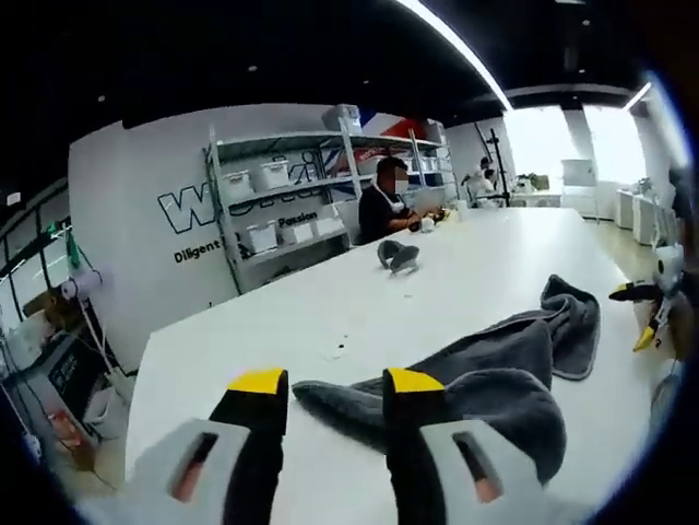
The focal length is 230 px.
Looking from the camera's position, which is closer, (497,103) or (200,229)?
(200,229)

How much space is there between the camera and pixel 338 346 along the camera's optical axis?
42.7cm

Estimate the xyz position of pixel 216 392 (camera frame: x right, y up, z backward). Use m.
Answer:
(-0.233, -0.235, -0.331)

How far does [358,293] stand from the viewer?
2.125 feet

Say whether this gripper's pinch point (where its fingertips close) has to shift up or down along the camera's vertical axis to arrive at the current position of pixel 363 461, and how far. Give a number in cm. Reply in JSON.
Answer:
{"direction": "down", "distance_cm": 16.9}

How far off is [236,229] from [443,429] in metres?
2.588

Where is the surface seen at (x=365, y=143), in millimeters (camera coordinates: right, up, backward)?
(326, 1763, -3021)

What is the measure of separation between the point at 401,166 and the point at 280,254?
1296 mm

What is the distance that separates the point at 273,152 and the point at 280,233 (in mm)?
1000

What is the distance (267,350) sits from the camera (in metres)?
0.454

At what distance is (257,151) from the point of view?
7.200ft

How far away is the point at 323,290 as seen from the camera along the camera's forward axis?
737mm

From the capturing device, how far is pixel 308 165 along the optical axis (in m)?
2.809

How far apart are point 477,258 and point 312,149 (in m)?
2.758

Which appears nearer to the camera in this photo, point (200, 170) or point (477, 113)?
point (200, 170)

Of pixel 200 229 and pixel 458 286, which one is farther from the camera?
pixel 200 229

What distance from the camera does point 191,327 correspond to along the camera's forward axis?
632mm

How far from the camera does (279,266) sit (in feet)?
8.489

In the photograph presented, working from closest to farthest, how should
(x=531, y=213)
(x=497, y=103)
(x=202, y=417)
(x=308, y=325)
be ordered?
(x=202, y=417) < (x=308, y=325) < (x=531, y=213) < (x=497, y=103)

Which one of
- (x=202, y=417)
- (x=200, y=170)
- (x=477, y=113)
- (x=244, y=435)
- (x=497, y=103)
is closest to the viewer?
(x=244, y=435)

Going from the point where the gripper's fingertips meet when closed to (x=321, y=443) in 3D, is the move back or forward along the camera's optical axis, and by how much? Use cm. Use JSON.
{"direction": "forward", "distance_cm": 9.6}

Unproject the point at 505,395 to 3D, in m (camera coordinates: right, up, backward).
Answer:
(0.172, -0.138, -0.169)

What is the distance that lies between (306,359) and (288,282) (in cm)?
52.1

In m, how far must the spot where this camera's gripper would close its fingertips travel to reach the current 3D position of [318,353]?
0.318

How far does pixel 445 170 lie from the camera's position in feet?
13.486

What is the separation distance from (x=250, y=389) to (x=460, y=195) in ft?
19.451

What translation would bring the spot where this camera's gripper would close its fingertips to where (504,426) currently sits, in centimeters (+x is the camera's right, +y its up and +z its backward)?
(14.9, -9.5, -0.6)
